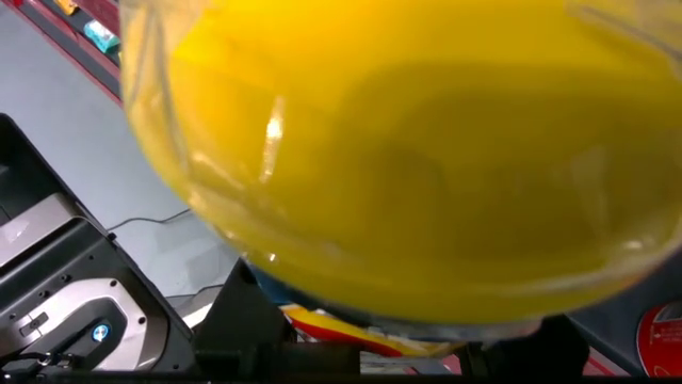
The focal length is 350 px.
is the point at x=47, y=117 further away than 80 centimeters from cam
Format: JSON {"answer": true}
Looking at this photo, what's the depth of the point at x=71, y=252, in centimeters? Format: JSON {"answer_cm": 42.0}
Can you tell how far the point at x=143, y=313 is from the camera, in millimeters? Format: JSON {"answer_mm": 384}
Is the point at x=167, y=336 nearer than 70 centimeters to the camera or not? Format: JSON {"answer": true}
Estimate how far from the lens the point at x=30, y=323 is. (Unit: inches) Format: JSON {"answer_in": 15.0}
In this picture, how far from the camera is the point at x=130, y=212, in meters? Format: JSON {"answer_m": 1.333}
